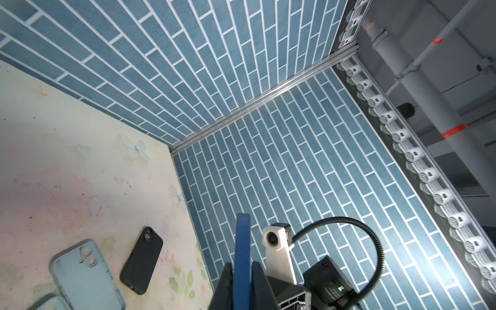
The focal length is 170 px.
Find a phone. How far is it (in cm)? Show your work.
Position in the image: (137, 272)
Edges: (129, 255), (155, 264)
Span in pixels = √((155 - 129)² + (264 - 255)²) = 28 px
Actual span ≈ 7.4 cm
Depth = focal length × actual span / span in pixels = 170 × 7.4 / 28 = 44.9 cm
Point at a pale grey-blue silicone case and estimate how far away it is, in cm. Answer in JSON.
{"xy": [85, 284], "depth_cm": 31.5}
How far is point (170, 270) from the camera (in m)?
0.522
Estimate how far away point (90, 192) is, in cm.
39.6
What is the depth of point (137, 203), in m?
0.511
